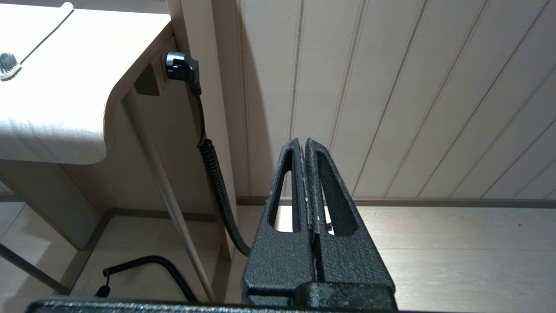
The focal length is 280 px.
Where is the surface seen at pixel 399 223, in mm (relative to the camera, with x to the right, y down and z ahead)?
(471, 267, 1112)

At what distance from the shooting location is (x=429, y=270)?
3.272 ft

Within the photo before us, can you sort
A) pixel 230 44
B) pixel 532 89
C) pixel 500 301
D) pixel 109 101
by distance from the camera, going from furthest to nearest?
pixel 500 301 → pixel 532 89 → pixel 230 44 → pixel 109 101

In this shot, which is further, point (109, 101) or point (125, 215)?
point (125, 215)

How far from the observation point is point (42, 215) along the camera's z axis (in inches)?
36.21

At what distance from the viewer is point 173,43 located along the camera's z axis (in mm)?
413

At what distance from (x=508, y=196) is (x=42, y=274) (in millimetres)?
1763

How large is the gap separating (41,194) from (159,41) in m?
0.864

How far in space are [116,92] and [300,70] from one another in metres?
0.467

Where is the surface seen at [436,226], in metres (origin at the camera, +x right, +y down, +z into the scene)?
(0.616, 0.278, 1.107)

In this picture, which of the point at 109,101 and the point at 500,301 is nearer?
the point at 109,101

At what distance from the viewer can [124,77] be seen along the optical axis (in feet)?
0.995

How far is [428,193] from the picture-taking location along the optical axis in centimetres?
112.9

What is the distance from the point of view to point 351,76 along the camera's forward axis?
69.5cm

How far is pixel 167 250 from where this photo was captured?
109.9cm

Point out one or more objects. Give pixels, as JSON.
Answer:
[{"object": "black cable", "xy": [213, 174]}]

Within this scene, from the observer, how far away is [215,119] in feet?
2.137

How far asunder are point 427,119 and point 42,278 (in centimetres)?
133.2
